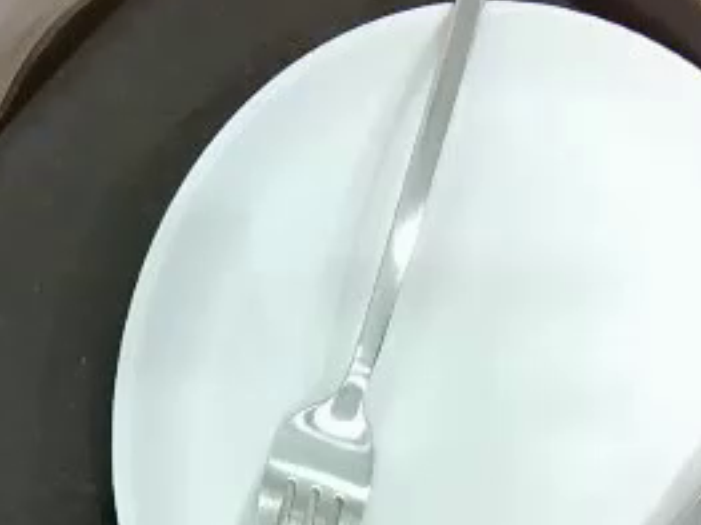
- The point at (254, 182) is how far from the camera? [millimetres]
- 240 millimetres
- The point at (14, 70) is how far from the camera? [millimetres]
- 250 millimetres
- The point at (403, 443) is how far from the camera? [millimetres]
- 245 millimetres
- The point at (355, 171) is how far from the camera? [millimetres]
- 249 millimetres
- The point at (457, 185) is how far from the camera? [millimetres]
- 263 millimetres
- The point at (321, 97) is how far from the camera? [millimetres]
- 249 millimetres
